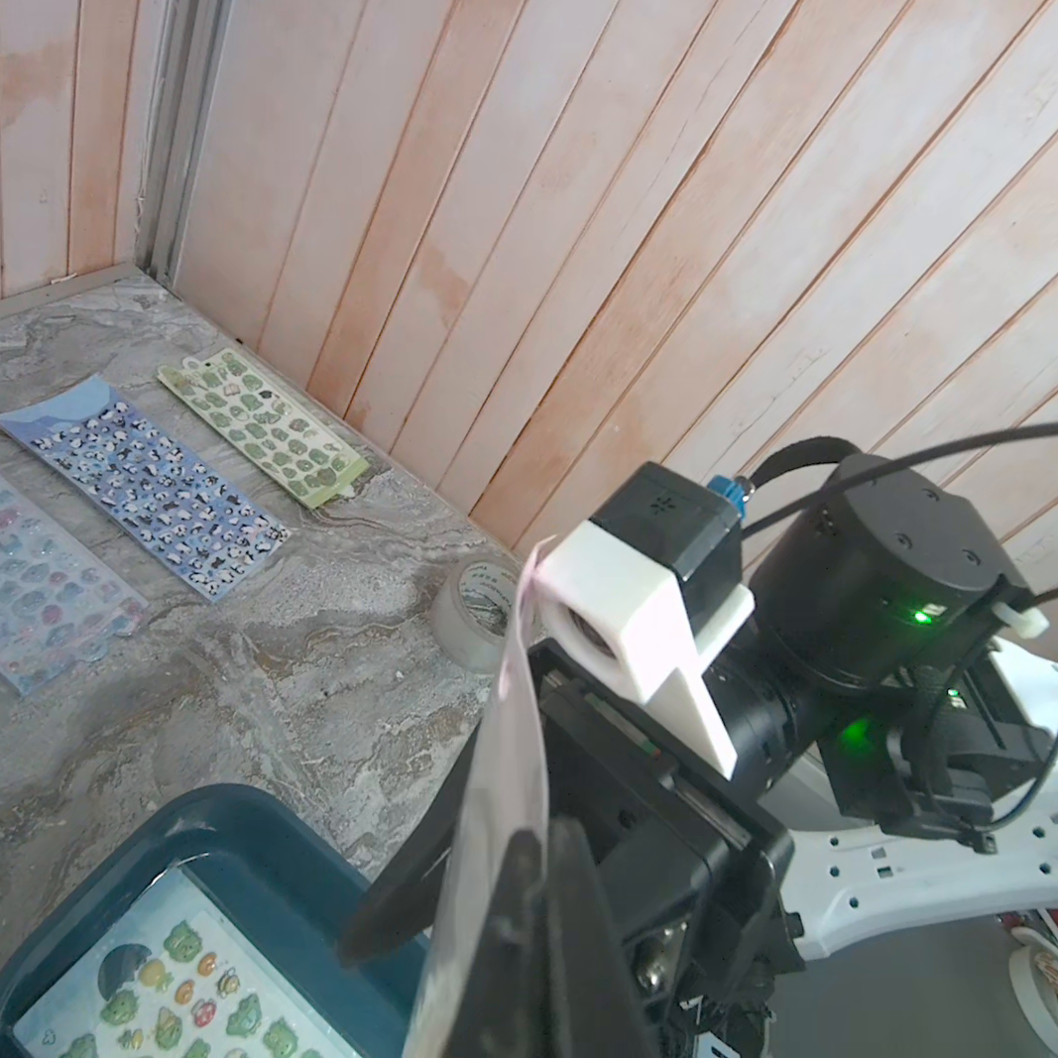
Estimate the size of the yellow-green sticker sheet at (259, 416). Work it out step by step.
Real size ≈ 19.5 cm
Edges: (195, 359), (343, 492)
Size in the image = √((343 − 195)² + (492 − 359)²) = 199 px
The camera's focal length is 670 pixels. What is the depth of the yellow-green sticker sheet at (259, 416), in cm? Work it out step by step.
Distance = focal length × real size / size in the image = 670 × 19.5 / 199 = 65.7 cm
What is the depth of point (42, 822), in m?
0.387
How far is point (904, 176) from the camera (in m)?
0.522
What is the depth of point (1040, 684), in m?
0.310
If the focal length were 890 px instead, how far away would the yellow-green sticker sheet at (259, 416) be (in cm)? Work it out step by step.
Distance = focal length × real size / size in the image = 890 × 19.5 / 199 = 87.2 cm
